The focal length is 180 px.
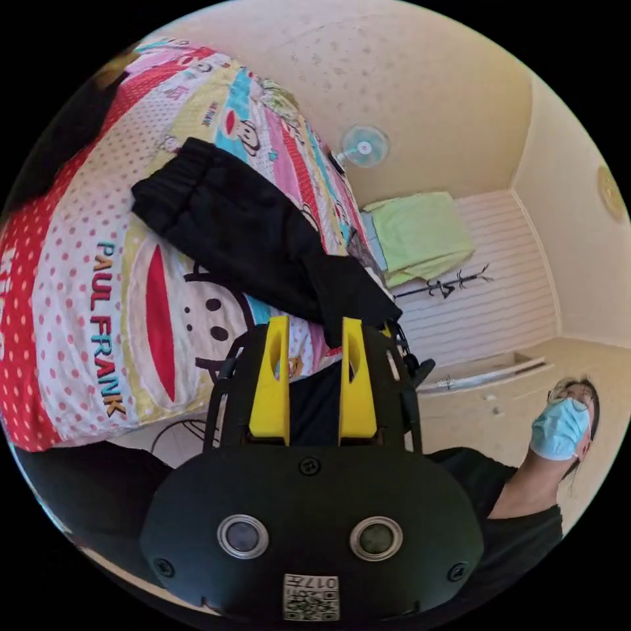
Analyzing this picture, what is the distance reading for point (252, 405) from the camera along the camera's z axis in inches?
2.72

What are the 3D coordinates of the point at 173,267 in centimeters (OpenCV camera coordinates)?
(-17.7, -6.6, 17.9)

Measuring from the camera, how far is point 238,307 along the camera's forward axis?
0.254 metres

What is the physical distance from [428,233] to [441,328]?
3.663ft

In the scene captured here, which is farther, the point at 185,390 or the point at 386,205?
the point at 386,205

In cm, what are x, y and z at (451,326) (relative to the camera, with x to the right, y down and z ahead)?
(160.1, 4.8, 190.1)

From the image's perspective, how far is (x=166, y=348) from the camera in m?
0.158

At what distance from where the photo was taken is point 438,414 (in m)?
1.050

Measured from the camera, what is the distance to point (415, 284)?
204.0cm

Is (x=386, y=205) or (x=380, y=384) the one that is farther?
(x=386, y=205)

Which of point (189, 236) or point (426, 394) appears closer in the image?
point (189, 236)

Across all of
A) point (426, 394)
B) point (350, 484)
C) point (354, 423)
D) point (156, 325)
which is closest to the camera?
point (350, 484)

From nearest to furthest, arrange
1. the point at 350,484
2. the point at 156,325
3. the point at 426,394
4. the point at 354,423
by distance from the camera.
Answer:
the point at 350,484 < the point at 354,423 < the point at 156,325 < the point at 426,394

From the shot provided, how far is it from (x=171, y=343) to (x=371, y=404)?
0.206m

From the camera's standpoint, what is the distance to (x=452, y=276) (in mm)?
1807

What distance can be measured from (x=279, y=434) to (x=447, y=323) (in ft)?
7.979

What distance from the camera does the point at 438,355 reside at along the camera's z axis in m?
2.000

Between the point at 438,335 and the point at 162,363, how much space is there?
2456mm

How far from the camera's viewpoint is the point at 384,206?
1833 mm

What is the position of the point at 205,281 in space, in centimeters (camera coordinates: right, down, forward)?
(-15.0, -5.4, 21.5)

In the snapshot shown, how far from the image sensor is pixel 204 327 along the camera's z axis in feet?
0.669

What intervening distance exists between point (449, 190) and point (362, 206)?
1160mm

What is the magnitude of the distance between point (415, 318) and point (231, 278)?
2284 millimetres
